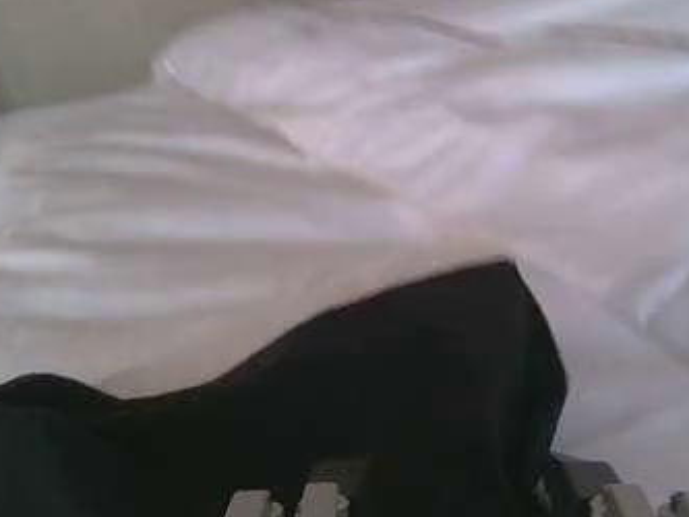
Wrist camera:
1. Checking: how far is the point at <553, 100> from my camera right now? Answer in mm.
463 mm.
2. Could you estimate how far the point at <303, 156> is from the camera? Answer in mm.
665 mm.
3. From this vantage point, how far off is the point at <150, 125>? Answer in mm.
901 mm.
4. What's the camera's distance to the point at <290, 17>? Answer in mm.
1047 mm.
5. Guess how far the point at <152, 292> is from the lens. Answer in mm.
465 mm.
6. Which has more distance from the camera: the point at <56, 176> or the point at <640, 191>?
The point at <56, 176>.
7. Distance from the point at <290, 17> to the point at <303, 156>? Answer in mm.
443 mm.
